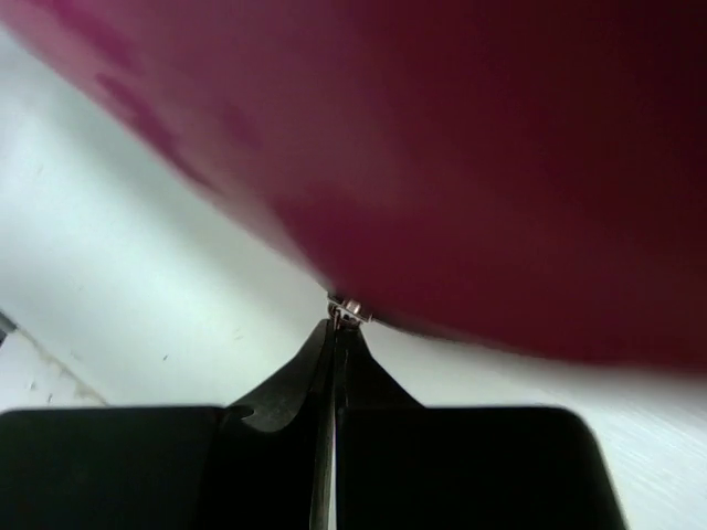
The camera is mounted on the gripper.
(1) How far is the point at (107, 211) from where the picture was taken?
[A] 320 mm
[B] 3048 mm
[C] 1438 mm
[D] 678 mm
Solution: A
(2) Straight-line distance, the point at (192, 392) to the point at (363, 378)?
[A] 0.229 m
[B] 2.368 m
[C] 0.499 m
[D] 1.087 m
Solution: A
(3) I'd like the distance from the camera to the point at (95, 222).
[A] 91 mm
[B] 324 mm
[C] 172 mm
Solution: B
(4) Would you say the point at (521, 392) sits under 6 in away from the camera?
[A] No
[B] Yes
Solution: A
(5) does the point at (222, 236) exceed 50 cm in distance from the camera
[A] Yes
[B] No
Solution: B
